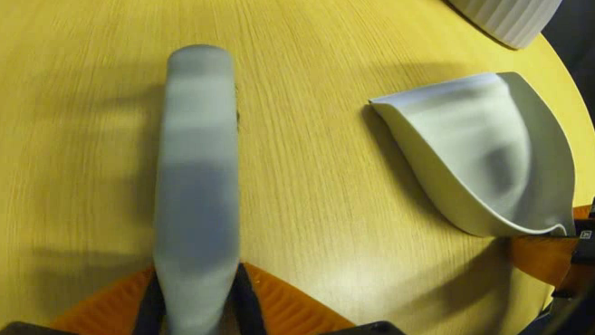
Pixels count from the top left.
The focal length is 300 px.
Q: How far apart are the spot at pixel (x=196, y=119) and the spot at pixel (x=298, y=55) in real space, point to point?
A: 13 centimeters
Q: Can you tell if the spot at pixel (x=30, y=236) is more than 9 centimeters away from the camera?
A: yes
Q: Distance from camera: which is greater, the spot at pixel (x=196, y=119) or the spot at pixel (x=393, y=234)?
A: the spot at pixel (x=393, y=234)
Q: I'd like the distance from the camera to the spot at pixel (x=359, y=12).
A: 26 centimeters
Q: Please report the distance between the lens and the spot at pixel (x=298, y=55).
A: 22 centimeters
